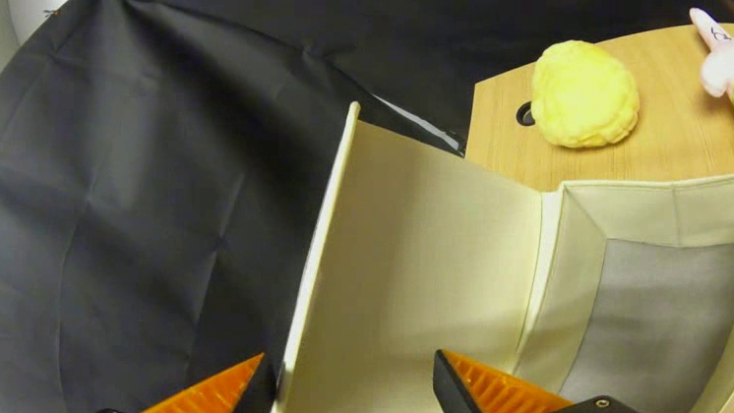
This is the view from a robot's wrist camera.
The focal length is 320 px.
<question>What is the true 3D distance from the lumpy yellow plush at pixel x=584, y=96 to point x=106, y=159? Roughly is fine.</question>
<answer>38 in.</answer>
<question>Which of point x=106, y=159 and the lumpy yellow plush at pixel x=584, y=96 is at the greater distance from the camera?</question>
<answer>Point x=106, y=159.</answer>
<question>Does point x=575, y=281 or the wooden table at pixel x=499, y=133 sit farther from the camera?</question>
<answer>The wooden table at pixel x=499, y=133.</answer>
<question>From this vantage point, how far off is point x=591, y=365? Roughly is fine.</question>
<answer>10 in.</answer>
